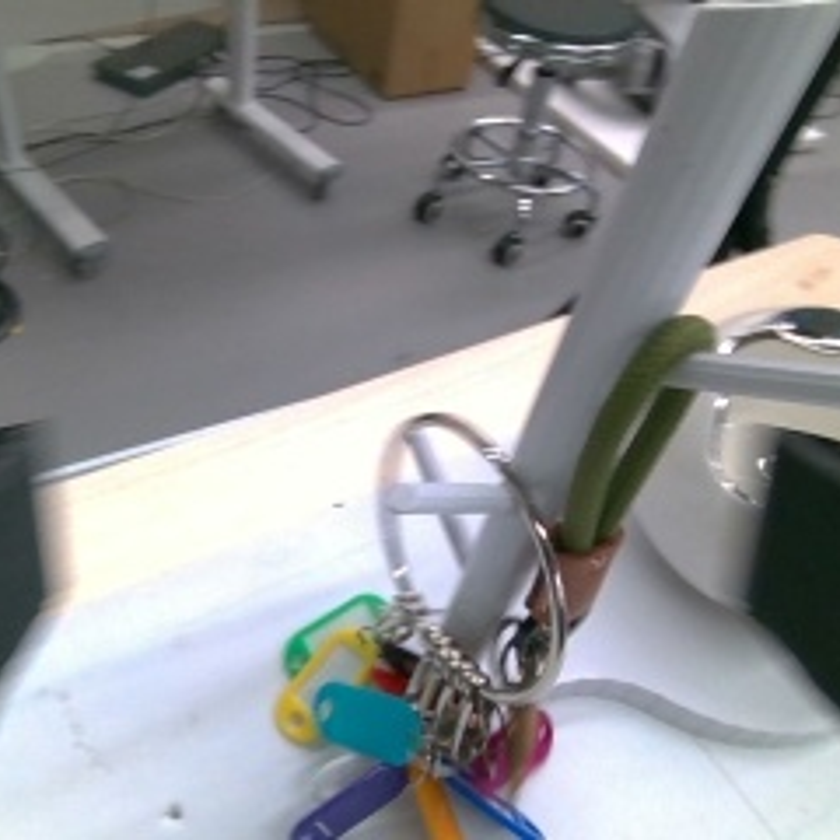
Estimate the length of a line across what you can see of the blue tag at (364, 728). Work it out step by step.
True span ≈ 2.2 cm
Edge pixels: (357, 750), (377, 690)
Span in the image = √((377 - 357)² + (750 - 690)²) = 63 px
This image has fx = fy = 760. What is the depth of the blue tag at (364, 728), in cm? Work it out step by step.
Distance = focal length · true span / span in the image = 760 · 2.2 / 63 = 26.5 cm
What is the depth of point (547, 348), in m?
0.483
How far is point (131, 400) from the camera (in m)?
1.280
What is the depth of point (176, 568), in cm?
33.5
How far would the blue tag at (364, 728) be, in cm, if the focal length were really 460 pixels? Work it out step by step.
Distance = focal length · true span / span in the image = 460 · 2.2 / 63 = 16.1 cm
